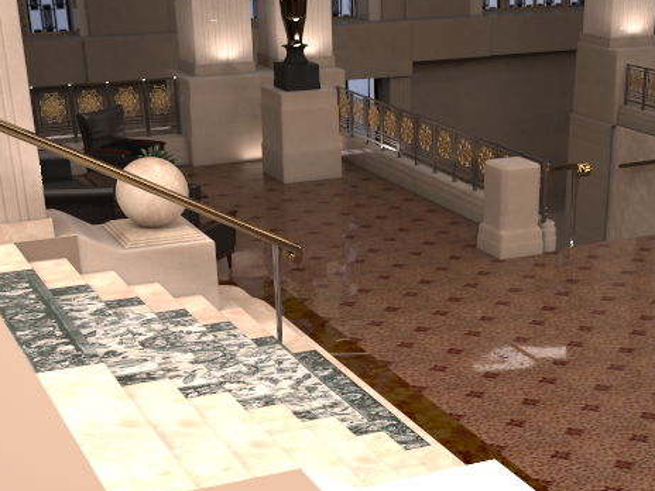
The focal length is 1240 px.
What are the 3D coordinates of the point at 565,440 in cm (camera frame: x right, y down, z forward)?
(146, 118, 751)

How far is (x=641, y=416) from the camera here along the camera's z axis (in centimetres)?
783

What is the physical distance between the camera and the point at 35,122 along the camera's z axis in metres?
15.0

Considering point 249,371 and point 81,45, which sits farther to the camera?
point 81,45

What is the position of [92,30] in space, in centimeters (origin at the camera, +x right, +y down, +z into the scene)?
(-376, -336, 2159)

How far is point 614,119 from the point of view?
57.4 ft

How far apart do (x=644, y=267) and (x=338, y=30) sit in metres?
12.7

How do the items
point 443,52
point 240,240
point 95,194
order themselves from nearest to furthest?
point 95,194
point 240,240
point 443,52

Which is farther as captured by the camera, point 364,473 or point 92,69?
point 92,69

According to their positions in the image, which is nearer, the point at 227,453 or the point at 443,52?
the point at 227,453

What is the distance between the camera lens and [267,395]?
682cm

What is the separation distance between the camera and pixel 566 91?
2566cm

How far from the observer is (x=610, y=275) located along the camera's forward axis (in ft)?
35.4

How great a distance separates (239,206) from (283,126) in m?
1.30

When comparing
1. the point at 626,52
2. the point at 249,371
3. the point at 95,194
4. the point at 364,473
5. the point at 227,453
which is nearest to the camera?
the point at 227,453

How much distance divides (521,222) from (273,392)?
474 cm

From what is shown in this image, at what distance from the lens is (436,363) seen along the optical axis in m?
8.86

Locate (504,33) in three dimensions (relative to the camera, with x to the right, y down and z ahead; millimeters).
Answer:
(3312, -3862, 24190)

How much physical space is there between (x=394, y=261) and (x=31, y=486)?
21.9 feet

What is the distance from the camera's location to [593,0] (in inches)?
701

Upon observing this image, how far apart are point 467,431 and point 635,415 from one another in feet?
3.68

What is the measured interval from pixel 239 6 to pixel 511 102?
1082 cm

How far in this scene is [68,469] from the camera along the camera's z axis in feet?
16.7
